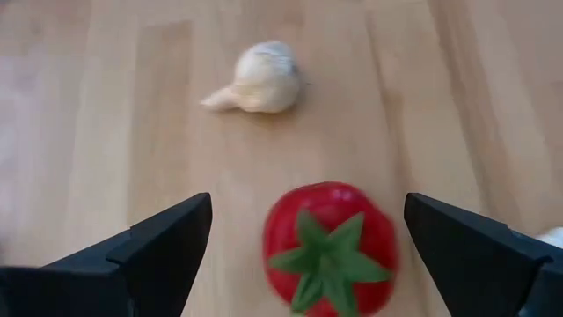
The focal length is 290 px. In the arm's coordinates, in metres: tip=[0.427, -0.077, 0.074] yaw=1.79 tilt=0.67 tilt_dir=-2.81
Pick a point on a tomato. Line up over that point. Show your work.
Tomato: pixel (335, 202)
Where the gripper would land: (310, 215)
Gap right in the picture: about 0.012 m
Gap up in the picture: about 0.007 m
Picture right, in the arm's axes = (cos(yaw), sin(yaw)) = (cos(1.79), sin(1.79)) = (-0.217, 0.976)
Picture up, in the arm's axes = (-sin(yaw), cos(yaw)) = (-0.976, -0.217)
Move = gap right * picture right + gap up * picture up = 0.012 * (-0.217, 0.976) + 0.007 * (-0.976, -0.217) = (-0.009, 0.010) m
Target = tip + move = (0.427, -0.077) + (-0.009, 0.010) = (0.418, -0.067) m
Distance to move = sqrt((-0.009)^2 + 0.010^2) = 0.013 m
Already lined up (within 0.02 m)? 0.013 < 0.02, so yes
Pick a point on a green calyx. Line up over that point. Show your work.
Green calyx: pixel (331, 264)
Where the gripper would land: (310, 215)
Gap right in the picture: about 0.008 m
Gap up in the picture: about -0.019 m
Picture right, in the arm's axes = (cos(yaw), sin(yaw)) = (cos(1.79), sin(1.79)) = (-0.217, 0.976)
Picture up, in the arm's axes = (-sin(yaw), cos(yaw)) = (-0.976, -0.217)
Move = gap right * picture right + gap up * picture up = 0.008 * (-0.217, 0.976) + (-0.019) * (-0.976, -0.217) = (0.017, 0.012) m
Target = tip + move = (0.427, -0.077) + (0.017, 0.012) = (0.444, -0.065) m
Distance to move = sqrt(0.017^2 + 0.012^2) = 0.021 m
Already lined up (within 0.02 m)? 0.021 >= 0.02, so no
